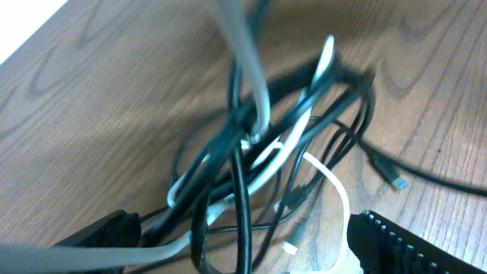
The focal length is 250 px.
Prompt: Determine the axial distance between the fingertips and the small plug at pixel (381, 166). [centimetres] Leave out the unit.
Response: 15.6

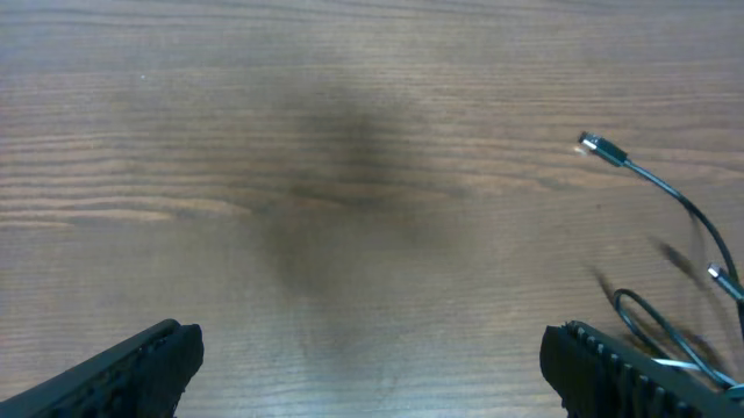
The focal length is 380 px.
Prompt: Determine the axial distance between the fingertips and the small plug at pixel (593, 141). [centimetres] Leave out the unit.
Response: 25.4

